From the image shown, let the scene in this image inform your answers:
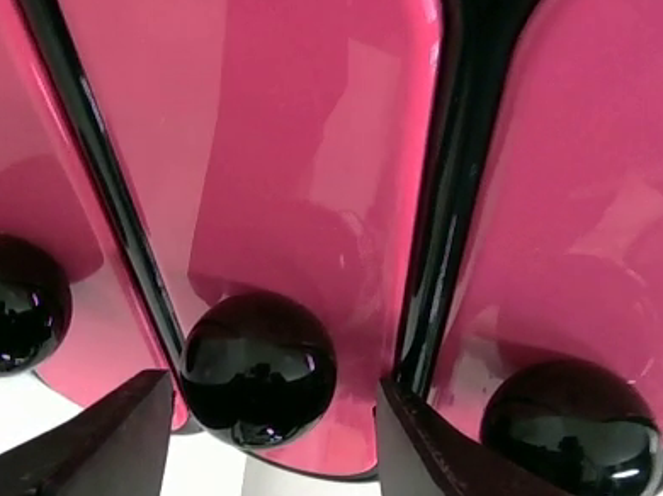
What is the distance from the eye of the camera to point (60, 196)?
119 millimetres

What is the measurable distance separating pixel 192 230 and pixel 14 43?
0.040 meters

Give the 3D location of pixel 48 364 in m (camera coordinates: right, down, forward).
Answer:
(-0.081, 0.033, 0.184)

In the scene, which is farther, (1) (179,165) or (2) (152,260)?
(2) (152,260)

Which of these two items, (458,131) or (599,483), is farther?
(599,483)

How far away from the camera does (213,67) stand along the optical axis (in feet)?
0.294

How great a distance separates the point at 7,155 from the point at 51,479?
60mm

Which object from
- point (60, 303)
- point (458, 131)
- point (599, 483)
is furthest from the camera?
point (60, 303)

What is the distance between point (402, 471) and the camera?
104 millimetres

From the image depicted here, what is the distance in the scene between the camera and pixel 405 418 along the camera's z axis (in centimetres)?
11.2

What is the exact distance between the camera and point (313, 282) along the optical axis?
0.119 m

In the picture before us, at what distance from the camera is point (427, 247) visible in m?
0.107

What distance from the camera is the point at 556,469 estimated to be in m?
0.111

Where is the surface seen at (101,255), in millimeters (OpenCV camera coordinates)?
(-46, 2, 131)

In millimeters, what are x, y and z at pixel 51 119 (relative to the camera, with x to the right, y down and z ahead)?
(-44, -20, 105)

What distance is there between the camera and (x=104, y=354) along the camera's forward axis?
0.167m

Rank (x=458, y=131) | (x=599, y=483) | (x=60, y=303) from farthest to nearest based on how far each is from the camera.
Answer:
(x=60, y=303) > (x=599, y=483) > (x=458, y=131)

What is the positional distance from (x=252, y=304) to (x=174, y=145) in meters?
0.034

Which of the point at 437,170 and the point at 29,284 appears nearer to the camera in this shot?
the point at 437,170

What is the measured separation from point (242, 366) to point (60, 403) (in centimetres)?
14.3

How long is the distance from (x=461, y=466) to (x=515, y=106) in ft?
0.157

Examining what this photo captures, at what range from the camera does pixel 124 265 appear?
13.2 centimetres

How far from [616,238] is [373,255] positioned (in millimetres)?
36
